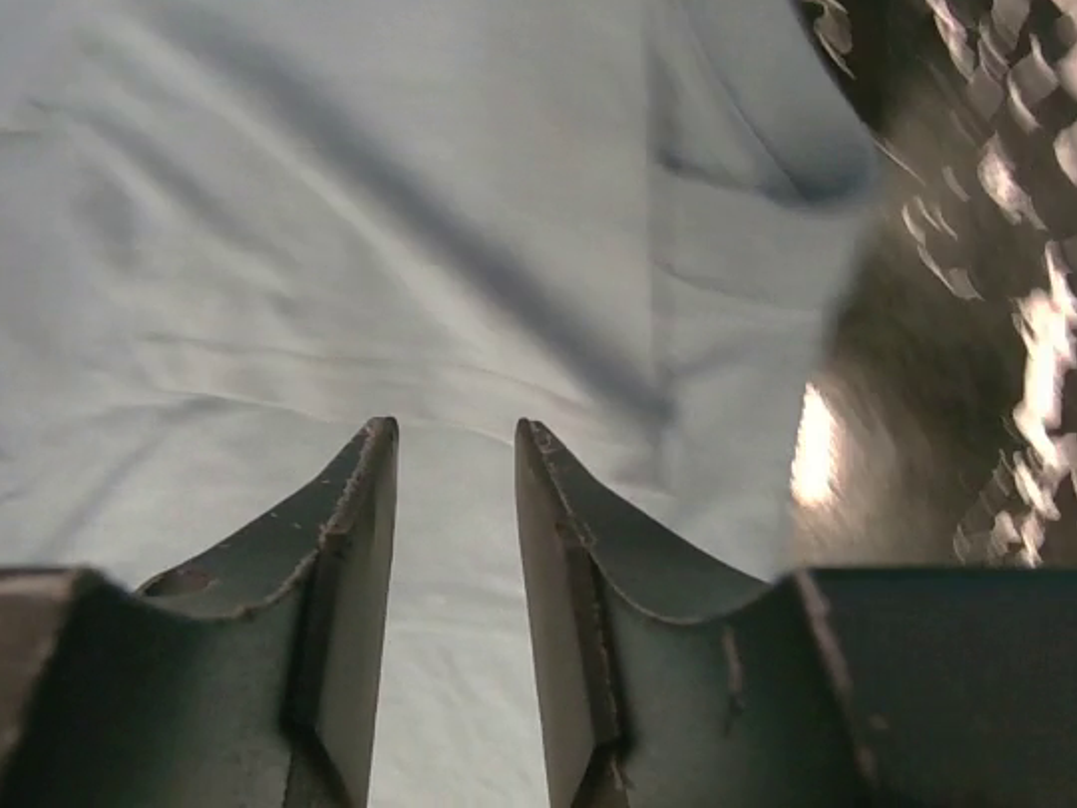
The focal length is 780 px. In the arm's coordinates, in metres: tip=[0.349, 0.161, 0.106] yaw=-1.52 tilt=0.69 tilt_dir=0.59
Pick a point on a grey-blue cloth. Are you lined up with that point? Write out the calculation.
Grey-blue cloth: pixel (226, 154)
Going straight down, the gripper lands at: (577, 320)
Offset right in the picture ~ -0.118 m
Offset up in the picture ~ 0.046 m
Picture right, in the arm's axes = (cos(yaw), sin(yaw)) = (cos(-1.52), sin(-1.52)) = (0.051, -0.999)
Picture up, in the arm's axes = (-sin(yaw), cos(yaw)) = (0.999, 0.051)
Move = offset right * picture right + offset up * picture up = -0.118 * (0.051, -0.999) + 0.046 * (0.999, 0.051) = (0.040, 0.120) m
New position = tip + move = (0.349, 0.161) + (0.040, 0.120) = (0.389, 0.281) m
Length of the move = sqrt(0.040**2 + 0.120**2) = 0.126 m
Lined up (within 0.02 m)? 0.126 >= 0.02, so no
